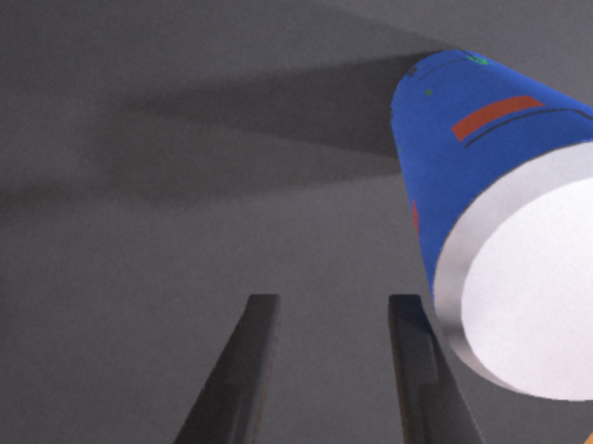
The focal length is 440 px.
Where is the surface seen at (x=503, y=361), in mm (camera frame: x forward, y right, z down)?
(78, 37, 25)

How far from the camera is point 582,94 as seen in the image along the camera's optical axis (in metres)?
0.175

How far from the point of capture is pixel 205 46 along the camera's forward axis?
0.622 feet

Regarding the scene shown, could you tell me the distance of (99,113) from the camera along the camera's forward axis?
0.211 m

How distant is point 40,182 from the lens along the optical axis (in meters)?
0.232

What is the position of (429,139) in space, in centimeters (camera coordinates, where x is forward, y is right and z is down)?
(10.5, 3.3, -2.0)

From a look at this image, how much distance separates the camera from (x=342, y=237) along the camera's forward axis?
22.4 centimetres

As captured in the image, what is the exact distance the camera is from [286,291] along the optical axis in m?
0.244

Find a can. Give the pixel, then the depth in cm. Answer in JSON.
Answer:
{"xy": [562, 233], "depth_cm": 6.5}

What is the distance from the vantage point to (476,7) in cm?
16.6

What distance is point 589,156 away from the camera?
6.1 centimetres
